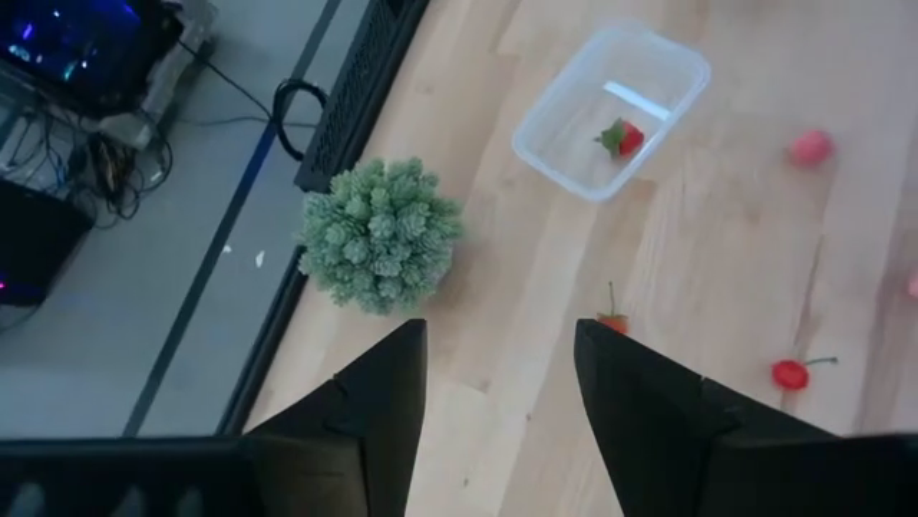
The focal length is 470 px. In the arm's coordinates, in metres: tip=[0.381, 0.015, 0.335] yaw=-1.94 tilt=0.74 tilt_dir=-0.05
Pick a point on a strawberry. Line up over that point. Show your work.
Strawberry: at (620, 138)
Spot straight below the gripper: (583, 407)
Error right in the picture ≈ 0.060 m
Error up in the picture ≈ 0.247 m
Picture right, in the arm's axes = (cos(yaw), sin(yaw)) = (cos(-1.94), sin(-1.94)) = (-0.361, -0.933)
Picture up, in the arm's axes = (-sin(yaw), cos(yaw)) = (0.933, -0.361)
Move = error right * picture right + error up * picture up = 0.060 * (-0.361, -0.933) + 0.247 * (0.933, -0.361) = (0.209, -0.145) m
New position = tip + move = (0.381, 0.015) + (0.209, -0.145) = (0.590, -0.130) m
Distance to move = sqrt(0.209^2 + (-0.145)^2) = 0.254 m
Lined up before moving (within 0.02 m)? 0.254 >= 0.02, so no
